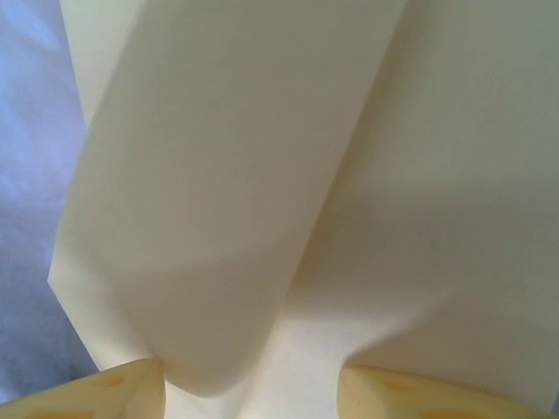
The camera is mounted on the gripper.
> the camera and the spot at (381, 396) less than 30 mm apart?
no
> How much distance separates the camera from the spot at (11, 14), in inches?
Close to 3.5 in.
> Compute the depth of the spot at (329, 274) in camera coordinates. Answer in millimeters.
Its depth is about 76 mm.
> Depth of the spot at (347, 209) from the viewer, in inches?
About 2.7 in.
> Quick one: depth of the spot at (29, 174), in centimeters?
It's about 10.8 cm away.
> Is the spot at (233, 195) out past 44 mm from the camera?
yes
